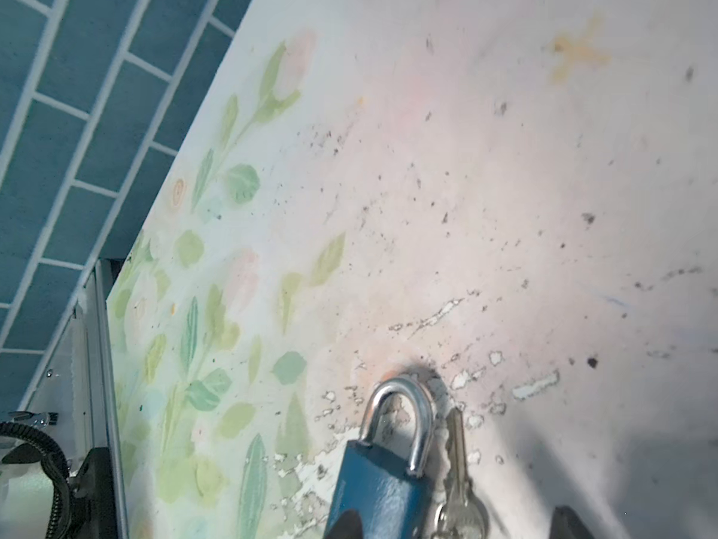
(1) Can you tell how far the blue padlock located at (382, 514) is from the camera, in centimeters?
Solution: Roughly 13.2 cm.
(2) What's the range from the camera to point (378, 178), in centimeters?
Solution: 19.3 cm from the camera.
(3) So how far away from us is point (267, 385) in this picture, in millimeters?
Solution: It's 224 mm away.
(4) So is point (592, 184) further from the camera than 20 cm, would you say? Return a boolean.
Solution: False
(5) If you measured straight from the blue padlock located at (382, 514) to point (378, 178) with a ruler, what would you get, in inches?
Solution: I'd say 5.1 in.
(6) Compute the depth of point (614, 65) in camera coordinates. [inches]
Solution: It's roughly 4.6 in from the lens.
